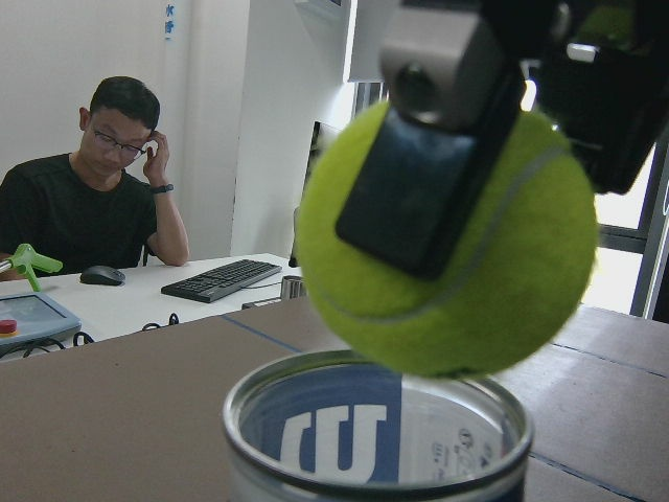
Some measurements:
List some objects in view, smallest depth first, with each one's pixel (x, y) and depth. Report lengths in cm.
1. green plastic object: [25, 259], 106.4 cm
2. black computer mouse: [93, 274], 124.3 cm
3. black keyboard: [208, 287], 126.8 cm

